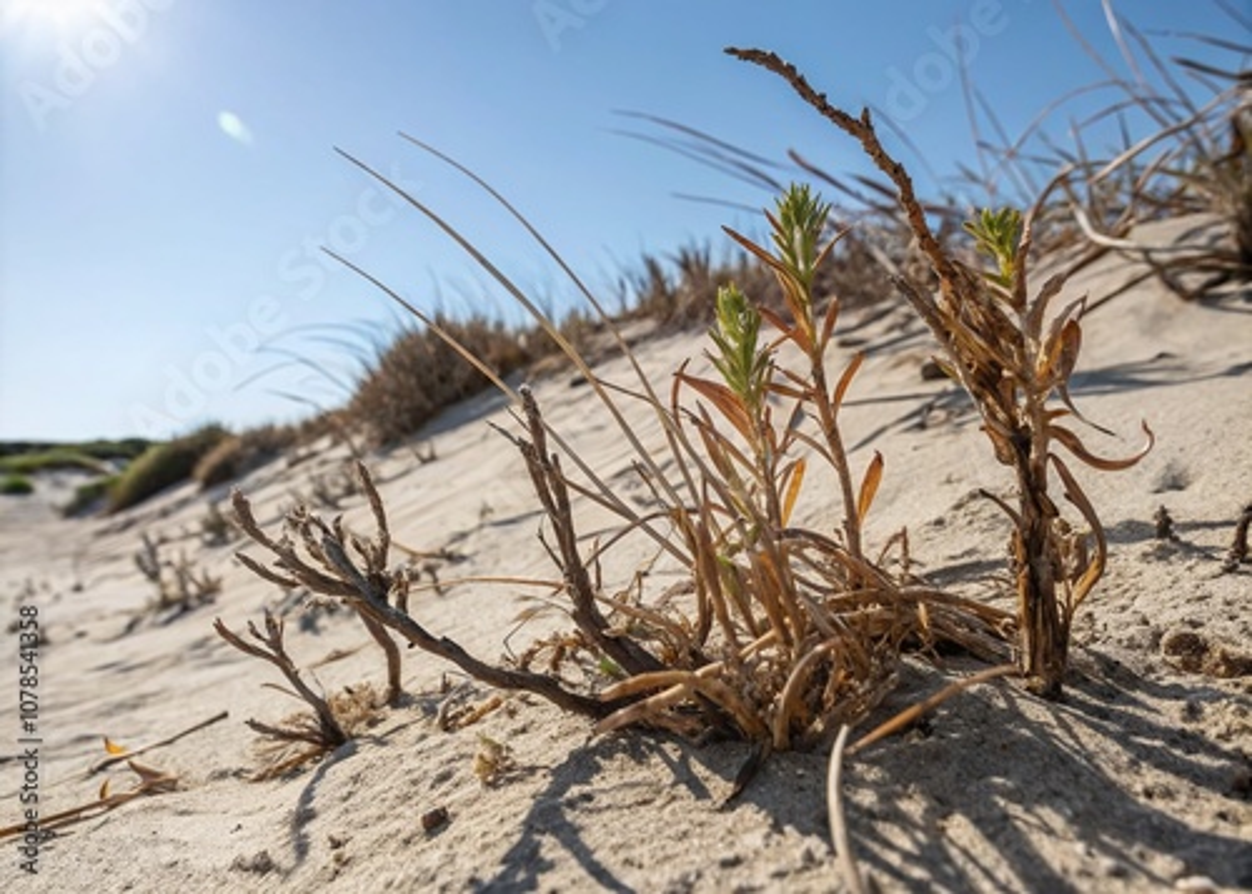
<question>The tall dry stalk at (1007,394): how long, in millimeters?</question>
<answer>354</answer>
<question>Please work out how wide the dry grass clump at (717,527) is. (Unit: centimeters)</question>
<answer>34.2</answer>
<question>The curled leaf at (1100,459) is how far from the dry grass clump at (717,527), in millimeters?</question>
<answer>210</answer>
